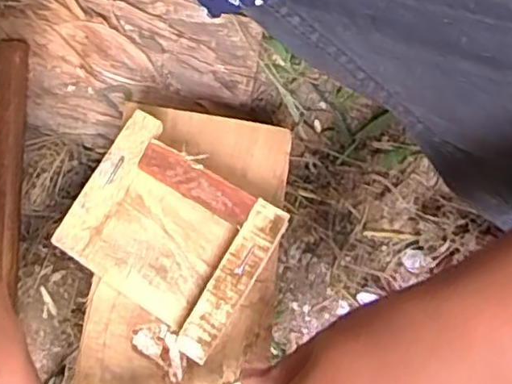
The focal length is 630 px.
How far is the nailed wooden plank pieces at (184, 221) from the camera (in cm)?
39.6
